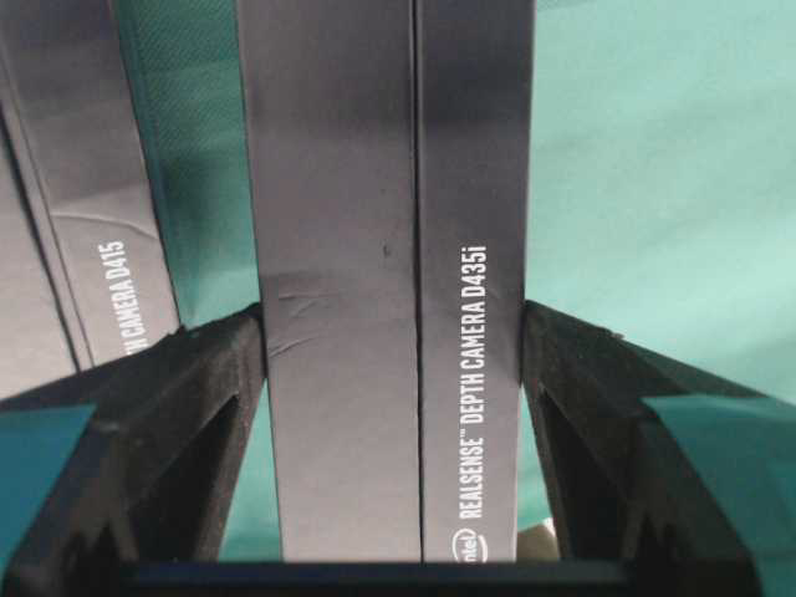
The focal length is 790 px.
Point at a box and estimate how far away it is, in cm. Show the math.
Pixel: (327, 65)
Edge pixels: (261, 281), (414, 278)
Span in the image = √((414 - 261)² + (281 - 278)²) = 153 px
Real span ≈ 2.9 cm
Depth = focal length · real span / span in the image = 790 · 2.9 / 153 = 15.0 cm
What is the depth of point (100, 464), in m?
0.089
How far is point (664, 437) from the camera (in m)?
0.093
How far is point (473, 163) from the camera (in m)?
0.145
